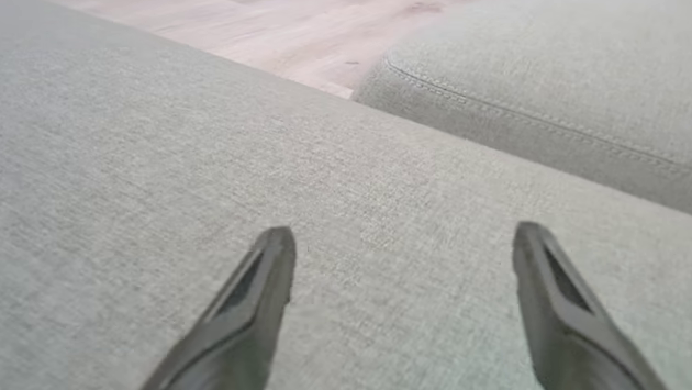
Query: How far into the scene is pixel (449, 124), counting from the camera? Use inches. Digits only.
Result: 16.2
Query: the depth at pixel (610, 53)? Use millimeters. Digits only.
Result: 434
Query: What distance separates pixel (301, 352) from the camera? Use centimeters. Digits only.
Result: 12.7
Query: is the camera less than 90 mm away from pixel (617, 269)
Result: No.
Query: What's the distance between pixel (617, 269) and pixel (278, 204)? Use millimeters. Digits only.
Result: 113
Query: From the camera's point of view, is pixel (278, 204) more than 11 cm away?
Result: Yes.
